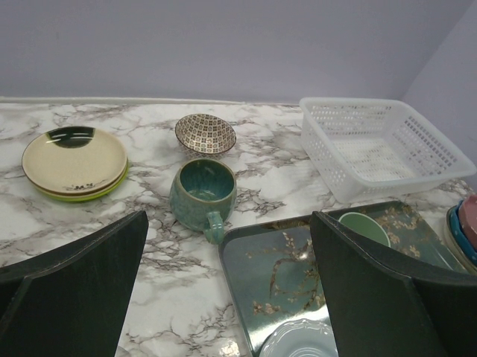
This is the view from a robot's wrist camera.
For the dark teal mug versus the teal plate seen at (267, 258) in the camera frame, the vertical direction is up.
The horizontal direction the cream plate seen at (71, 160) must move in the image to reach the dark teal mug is right.
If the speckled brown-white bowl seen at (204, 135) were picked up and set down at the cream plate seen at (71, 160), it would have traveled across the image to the left.
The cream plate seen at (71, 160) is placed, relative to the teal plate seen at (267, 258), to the left in this shot.
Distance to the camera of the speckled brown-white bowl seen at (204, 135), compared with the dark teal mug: farther.
